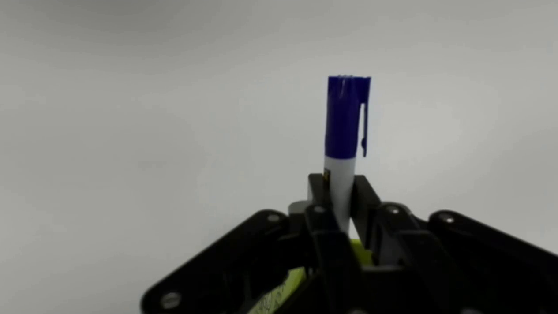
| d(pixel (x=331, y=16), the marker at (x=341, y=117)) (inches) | 10.9 |
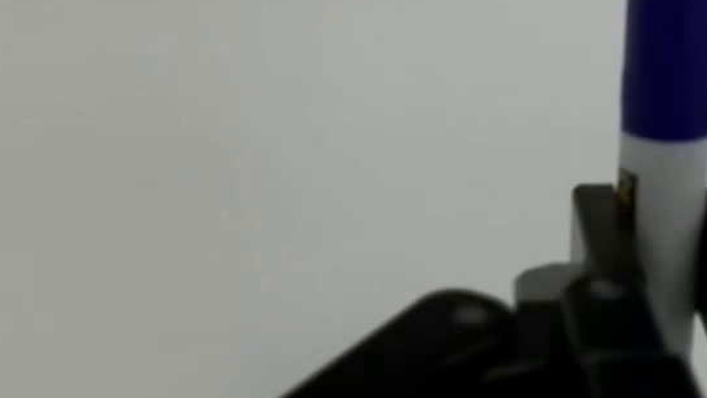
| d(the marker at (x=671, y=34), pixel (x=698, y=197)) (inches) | 1.1 |
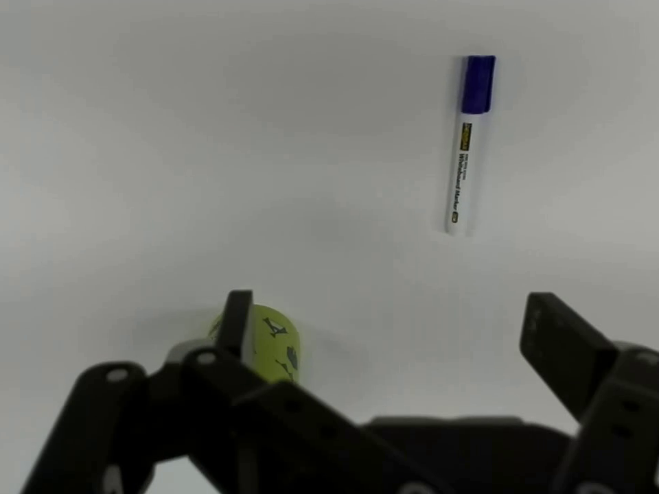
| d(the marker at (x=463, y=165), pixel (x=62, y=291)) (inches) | 13.7 |
